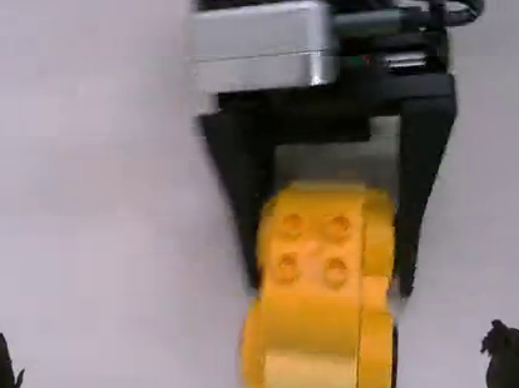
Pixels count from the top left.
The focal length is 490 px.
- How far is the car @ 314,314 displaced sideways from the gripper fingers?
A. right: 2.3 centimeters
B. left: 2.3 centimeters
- A.
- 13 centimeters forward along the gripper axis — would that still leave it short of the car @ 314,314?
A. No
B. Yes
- A.
